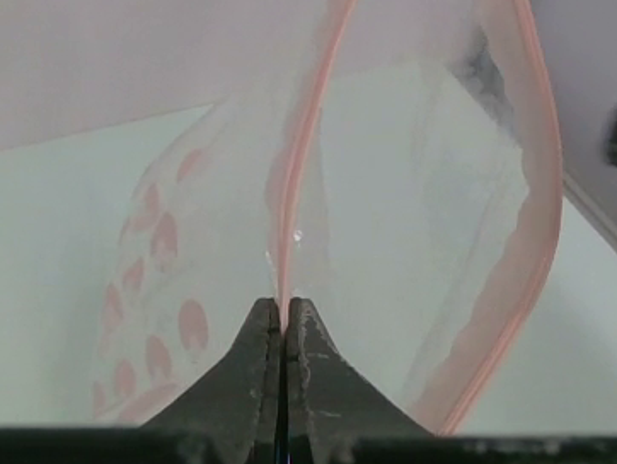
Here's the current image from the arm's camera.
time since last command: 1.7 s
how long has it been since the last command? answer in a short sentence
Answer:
it's been 1.7 s since the last command.
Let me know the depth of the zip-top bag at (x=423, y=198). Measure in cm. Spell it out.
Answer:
fifty-nine centimetres
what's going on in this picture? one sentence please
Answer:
a clear plastic bag is held by its edge in a dark gripper, with a pale surface behind it.
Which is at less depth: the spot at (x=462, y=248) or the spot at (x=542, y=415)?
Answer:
the spot at (x=542, y=415)
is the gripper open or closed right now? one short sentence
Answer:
the gripper is closed.
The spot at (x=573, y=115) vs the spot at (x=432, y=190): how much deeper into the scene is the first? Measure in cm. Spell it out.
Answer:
ten centimetres
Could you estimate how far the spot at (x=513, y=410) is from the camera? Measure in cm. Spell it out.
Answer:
forty-nine centimetres
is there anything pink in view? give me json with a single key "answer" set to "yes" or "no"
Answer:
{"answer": "yes"}
